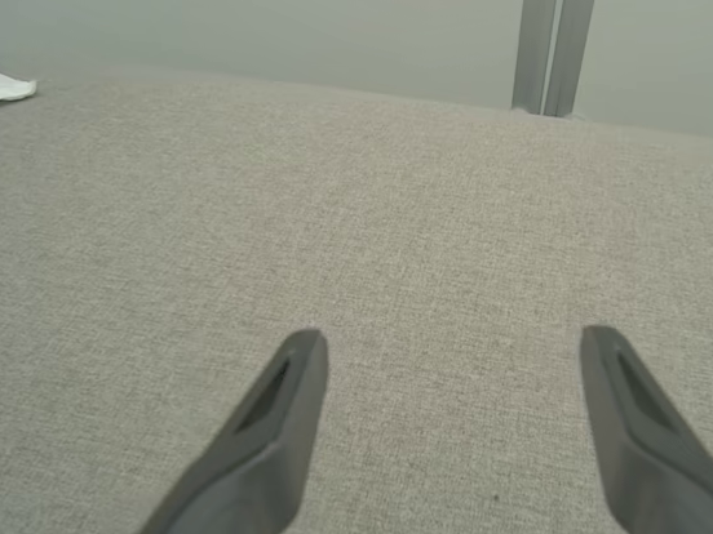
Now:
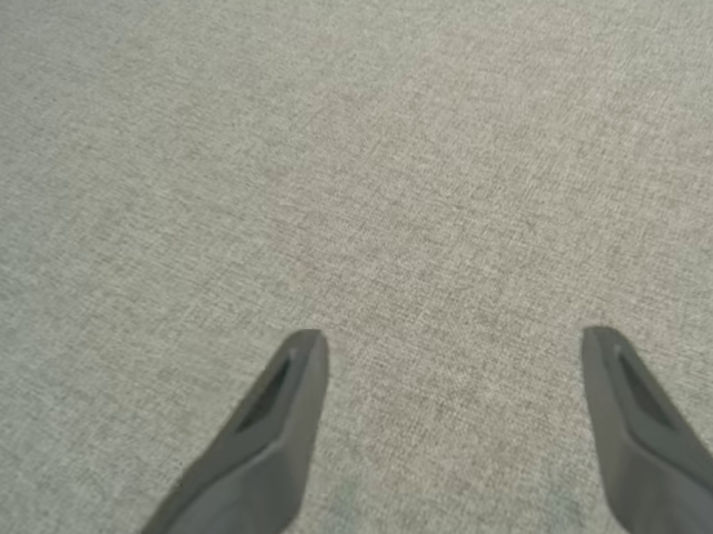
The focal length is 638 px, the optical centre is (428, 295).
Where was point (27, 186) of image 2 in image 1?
out of view
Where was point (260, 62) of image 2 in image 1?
[87, 196]
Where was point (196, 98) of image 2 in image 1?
[42, 222]
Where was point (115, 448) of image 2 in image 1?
[5, 428]
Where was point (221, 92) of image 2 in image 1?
[60, 217]
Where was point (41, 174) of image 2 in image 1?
out of view
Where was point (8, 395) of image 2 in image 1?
out of view
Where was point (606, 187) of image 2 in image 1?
[320, 245]
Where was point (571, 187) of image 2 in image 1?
[298, 248]
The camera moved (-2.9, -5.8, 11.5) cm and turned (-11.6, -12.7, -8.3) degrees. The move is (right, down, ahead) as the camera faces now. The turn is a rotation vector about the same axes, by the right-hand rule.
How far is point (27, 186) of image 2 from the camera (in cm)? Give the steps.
In image 1: out of view, so can't triangulate
Estimated depth ≈ 20.5 cm
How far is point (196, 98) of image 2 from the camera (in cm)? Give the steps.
In image 1: (42, 222)
Lens distortion: small
Without the rotation = (42, 222) rotated by (11.6, 12.7, 8.3) degrees = (223, 57)
Shift in y = 57 - 98 = -41 px
Pixels from centre = 57 - 295 = -238 px
Depth = (focal length · move down - pixels from centre · move ahead) / shift = (638 · (-5.8) - (-238) · 11.5) / (-41) = (-3700.4 - (-2737)) / (-41) = -963.4 / (-41) = 23.5 cm
